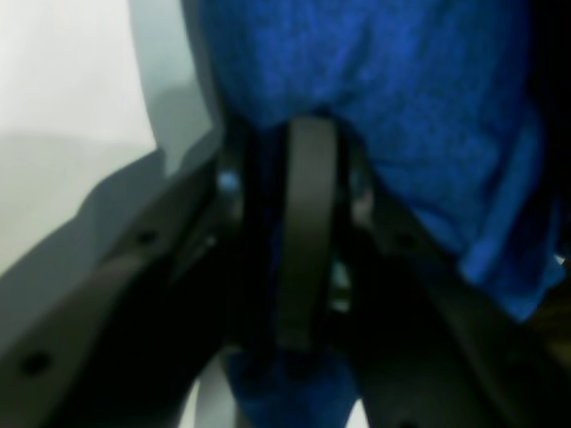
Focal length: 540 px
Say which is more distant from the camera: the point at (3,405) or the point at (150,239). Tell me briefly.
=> The point at (150,239), by depth.
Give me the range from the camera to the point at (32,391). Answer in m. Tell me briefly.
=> Depth: 0.060 m.
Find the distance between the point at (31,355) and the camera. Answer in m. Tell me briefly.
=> Roughly 0.065 m from the viewpoint.
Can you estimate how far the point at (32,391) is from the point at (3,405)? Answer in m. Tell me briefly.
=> Close to 0.003 m.
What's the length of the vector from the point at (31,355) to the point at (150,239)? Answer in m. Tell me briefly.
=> ~0.027 m
